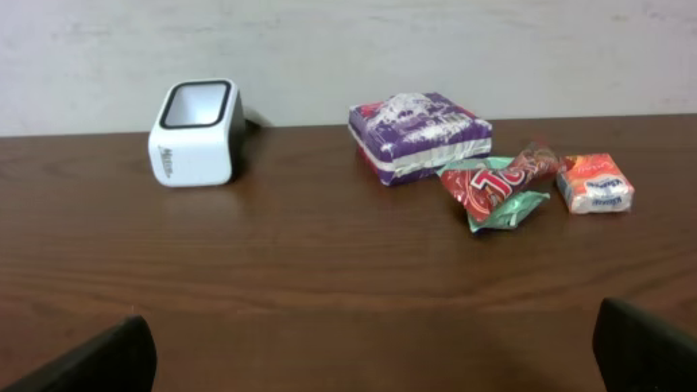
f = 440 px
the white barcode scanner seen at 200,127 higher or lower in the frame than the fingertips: higher
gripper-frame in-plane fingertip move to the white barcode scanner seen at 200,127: 18cm left, 7cm down
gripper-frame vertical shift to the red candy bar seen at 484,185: 7cm down
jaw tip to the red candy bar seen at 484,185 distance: 27cm
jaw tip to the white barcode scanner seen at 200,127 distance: 43cm
